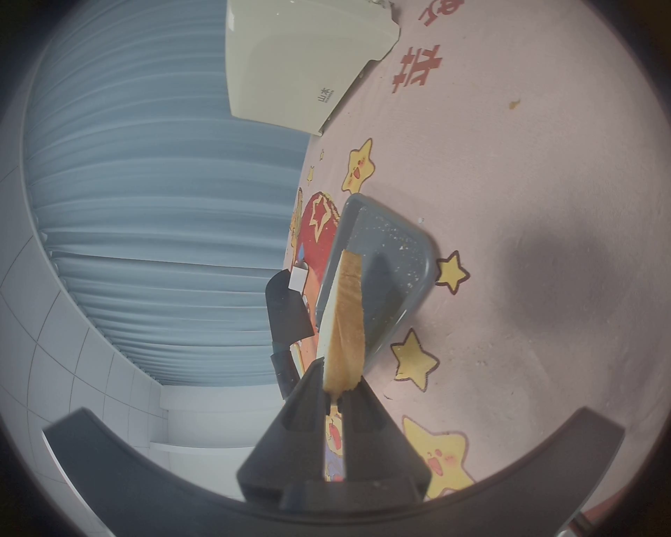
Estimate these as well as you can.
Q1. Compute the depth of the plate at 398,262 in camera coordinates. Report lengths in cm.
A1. Maybe 10cm.

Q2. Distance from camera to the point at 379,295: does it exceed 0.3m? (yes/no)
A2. no

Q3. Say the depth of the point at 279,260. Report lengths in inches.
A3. That's 45in.

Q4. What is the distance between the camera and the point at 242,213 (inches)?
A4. About 36in.

